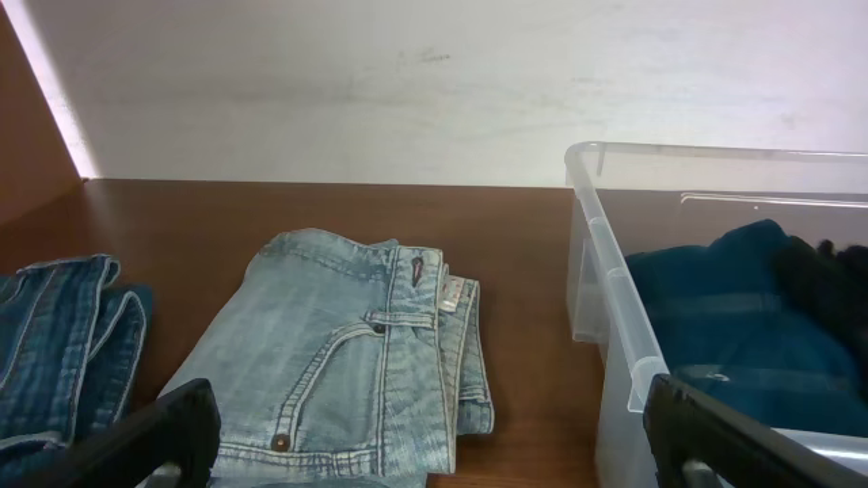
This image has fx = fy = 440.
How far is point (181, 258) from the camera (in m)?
0.467
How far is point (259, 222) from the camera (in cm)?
53.8
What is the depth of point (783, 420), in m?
0.207
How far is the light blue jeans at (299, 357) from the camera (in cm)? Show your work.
True span ≈ 19.8 cm
Endpoints: (187, 357), (482, 357)
Apparent span = 482 - 187 = 295 px
Distance = focal length × true span / apparent span = 440 × 19.8 / 295 = 29.5 cm
